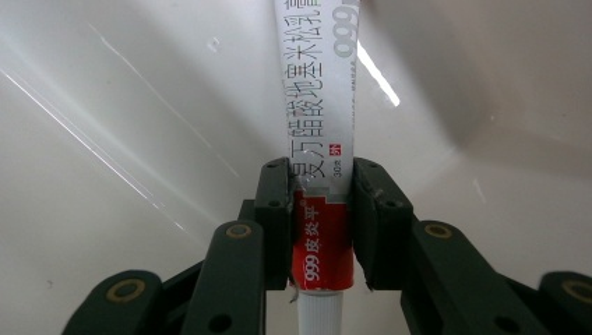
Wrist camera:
**Question:** From where the camera stands, is the point at x=278, y=300 or the point at x=420, y=64 closer?
**Answer:** the point at x=420, y=64

**Question:** ok so the point at x=545, y=300 and the point at x=309, y=36, which one is further away from the camera in this shot
**Answer:** the point at x=309, y=36

**Question:** How far back from the lens is the point at x=549, y=102?
**Answer:** around 13.2 cm

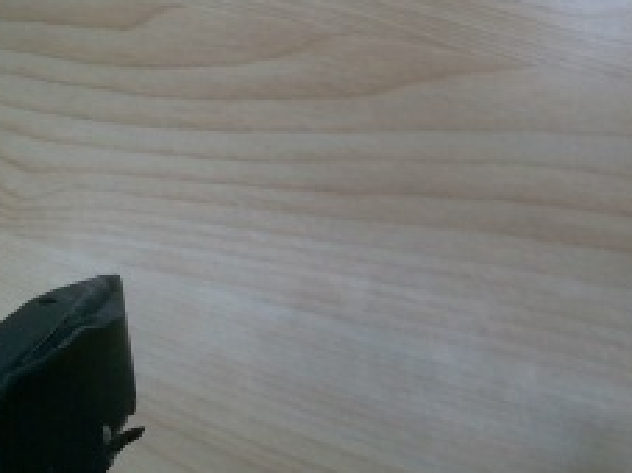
**Question:** From where the camera stands, is the point at x=480, y=435 or the point at x=318, y=285 closer?
**Answer:** the point at x=480, y=435

**Question:** ok so the point at x=199, y=59 and the point at x=438, y=404, which one is further away from the camera in this shot
**Answer:** the point at x=199, y=59

**Question:** How far back from the lens is the point at x=193, y=190?
**Answer:** around 15.8 cm

